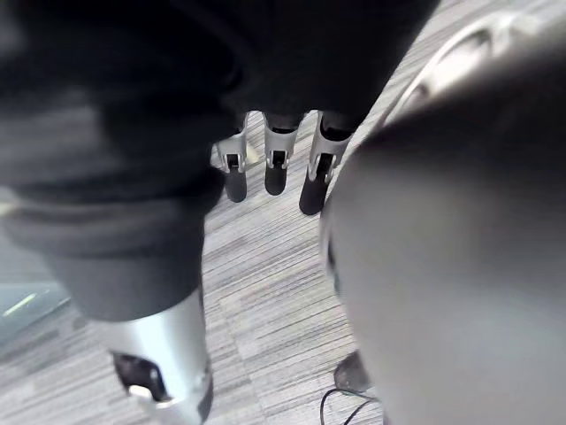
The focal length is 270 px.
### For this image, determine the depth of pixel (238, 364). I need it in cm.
60.4 cm.

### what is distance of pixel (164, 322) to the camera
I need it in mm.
61 mm.

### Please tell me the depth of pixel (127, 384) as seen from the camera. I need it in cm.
6.5 cm.

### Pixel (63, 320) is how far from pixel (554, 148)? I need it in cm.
93.7 cm.

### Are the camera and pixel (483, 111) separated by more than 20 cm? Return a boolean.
False

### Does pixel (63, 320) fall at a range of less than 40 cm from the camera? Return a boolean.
False

